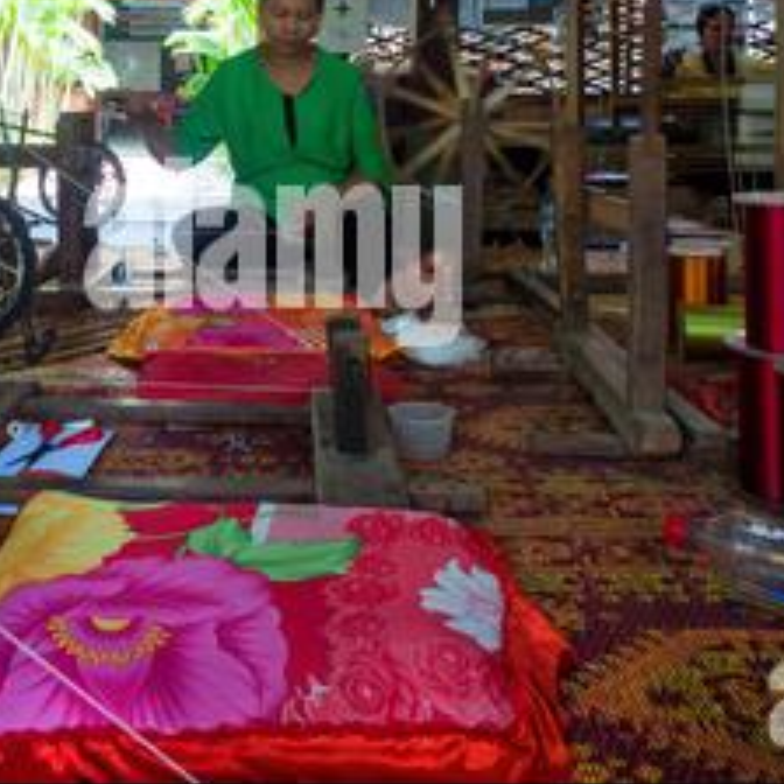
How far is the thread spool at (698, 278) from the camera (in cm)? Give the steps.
Edge pixels: (698, 241), (698, 308)
Physical span: about 18.9 cm
Span in the image = 308 - 241 = 67 px
Focal length: about 1260 px
Distance = focal length * physical span / span in the image = 1260 * 18.9 / 67 = 355.4 cm
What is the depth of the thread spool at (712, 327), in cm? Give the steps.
Edge pixels: (679, 331), (744, 331)
Physical span: about 17.8 cm
Span in the image = 744 - 679 = 65 px
Distance = focal length * physical span / span in the image = 1260 * 17.8 / 65 = 345.0 cm
